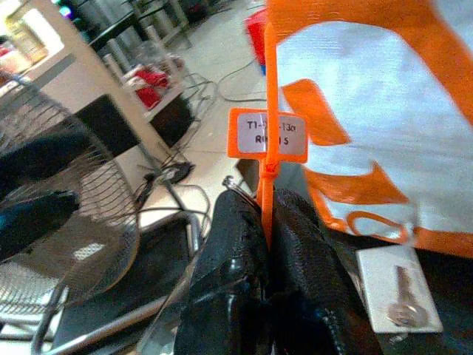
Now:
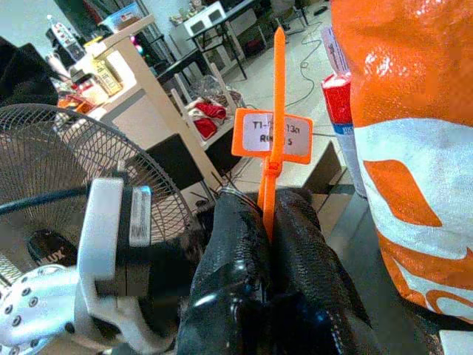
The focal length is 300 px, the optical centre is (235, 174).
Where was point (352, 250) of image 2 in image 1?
hidden
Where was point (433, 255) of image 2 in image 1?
[346, 175]
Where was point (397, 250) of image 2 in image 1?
[318, 179]
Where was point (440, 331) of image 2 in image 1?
[359, 251]
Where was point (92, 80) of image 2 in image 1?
[9, 43]
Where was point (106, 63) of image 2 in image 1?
[24, 23]
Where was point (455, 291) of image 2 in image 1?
[368, 209]
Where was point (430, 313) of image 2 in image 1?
[350, 236]
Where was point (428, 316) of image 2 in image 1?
[350, 241]
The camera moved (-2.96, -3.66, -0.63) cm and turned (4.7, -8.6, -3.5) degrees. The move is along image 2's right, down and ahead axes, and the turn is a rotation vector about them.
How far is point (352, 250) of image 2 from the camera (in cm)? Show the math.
Same point in image 1: hidden, so can't triangulate
Estimated depth ≈ 42.4 cm
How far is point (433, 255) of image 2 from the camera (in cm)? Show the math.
Same point in image 1: (346, 175)
Lens distortion: small
Without the rotation = (346, 175) rotated by (-4.7, 8.6, 3.5) degrees = (400, 209)
Disparity in y = 209 - 255 = -46 px
Pixels from centre = 209 - 174 = 35 px
Depth = (focal length · move down - pixels from centre · move ahead) / disparity = (300 · (-3.66) - 35 · (-0.63)) / (-46) = (-1098 - (-22.05)) / (-46) = -1075.95 / (-46) = 23.4 cm
